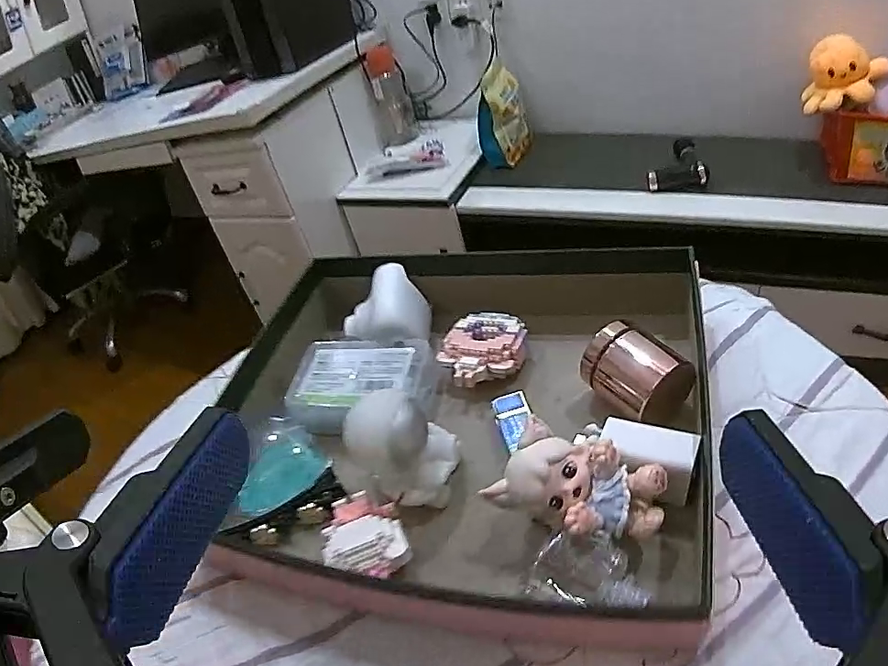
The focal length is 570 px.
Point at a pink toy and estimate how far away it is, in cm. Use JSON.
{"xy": [478, 348], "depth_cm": 34.6}
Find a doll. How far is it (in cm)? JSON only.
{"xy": [580, 489], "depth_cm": 23.4}
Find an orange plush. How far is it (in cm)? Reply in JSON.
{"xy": [839, 63], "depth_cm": 89.7}
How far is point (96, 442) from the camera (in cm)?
133.0
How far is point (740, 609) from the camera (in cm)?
20.3
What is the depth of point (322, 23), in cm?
124.5
